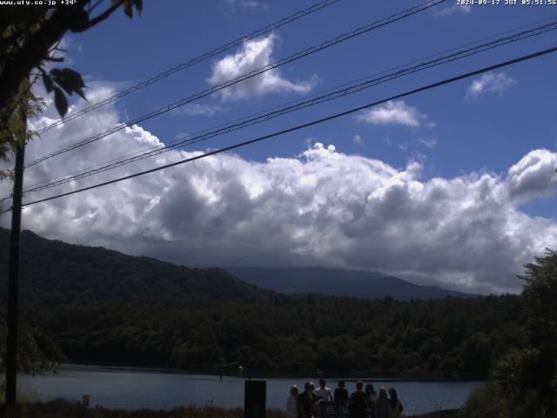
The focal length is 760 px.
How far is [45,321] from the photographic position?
256 ft

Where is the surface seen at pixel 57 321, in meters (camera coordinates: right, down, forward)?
(-23.16, 11.83, 79.56)

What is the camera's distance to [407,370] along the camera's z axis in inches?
2945

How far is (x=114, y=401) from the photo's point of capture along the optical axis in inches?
1571

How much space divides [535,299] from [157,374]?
55.8 metres

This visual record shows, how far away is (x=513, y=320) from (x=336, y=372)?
24779mm

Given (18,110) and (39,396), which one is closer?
(18,110)

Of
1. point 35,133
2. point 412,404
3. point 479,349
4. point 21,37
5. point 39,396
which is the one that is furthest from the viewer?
point 479,349

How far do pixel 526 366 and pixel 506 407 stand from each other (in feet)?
4.56

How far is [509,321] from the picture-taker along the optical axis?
60531mm

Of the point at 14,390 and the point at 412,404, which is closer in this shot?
the point at 14,390

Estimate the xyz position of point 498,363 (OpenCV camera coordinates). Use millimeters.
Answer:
(6623, 4656, 22844)

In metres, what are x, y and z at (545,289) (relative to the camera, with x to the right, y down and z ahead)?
(7.56, 2.28, 21.48)

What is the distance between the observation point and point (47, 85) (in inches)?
161

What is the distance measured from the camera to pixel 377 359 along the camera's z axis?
7981cm

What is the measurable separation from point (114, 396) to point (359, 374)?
35987 millimetres

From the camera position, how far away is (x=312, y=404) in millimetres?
16344

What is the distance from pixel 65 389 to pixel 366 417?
1380 inches

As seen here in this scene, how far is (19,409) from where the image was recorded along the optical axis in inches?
781

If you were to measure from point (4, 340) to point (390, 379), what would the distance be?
171 feet

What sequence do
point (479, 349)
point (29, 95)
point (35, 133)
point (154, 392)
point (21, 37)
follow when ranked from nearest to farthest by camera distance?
point (21, 37)
point (29, 95)
point (35, 133)
point (154, 392)
point (479, 349)

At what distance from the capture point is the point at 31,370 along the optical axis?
72.8 ft

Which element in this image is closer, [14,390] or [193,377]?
[14,390]
